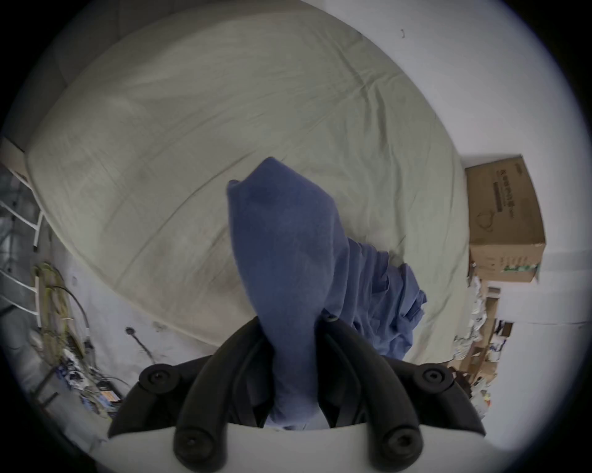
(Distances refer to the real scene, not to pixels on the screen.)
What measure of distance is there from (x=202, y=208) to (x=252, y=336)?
13.9 cm

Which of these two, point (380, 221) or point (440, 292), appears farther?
point (440, 292)

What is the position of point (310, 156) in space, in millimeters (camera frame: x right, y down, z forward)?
(20, -109, 220)

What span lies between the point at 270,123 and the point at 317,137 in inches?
2.74

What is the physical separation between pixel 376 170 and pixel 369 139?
0.208 ft

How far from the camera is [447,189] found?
1.527 feet

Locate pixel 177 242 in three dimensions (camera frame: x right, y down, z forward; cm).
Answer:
(-12.0, 0.5, 15.1)

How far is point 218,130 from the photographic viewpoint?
17.0cm

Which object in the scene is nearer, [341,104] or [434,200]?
[341,104]

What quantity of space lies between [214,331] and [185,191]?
153mm

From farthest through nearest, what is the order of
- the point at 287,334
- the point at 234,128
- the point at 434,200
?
the point at 434,200, the point at 234,128, the point at 287,334

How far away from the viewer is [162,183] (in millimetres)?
144

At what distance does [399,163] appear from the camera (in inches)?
12.38

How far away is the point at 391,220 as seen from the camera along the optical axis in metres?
0.284

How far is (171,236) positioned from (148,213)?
0.037 m

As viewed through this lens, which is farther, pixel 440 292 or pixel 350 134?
pixel 440 292

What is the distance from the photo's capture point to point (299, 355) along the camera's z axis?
0.078 metres

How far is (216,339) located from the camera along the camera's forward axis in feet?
0.526

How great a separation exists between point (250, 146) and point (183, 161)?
0.263ft

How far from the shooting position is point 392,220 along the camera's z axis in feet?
0.937

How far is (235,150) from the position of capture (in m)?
0.178

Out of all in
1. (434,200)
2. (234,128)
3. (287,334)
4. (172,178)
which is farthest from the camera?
(434,200)

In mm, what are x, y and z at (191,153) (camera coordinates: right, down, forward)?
(-116, -93, 157)
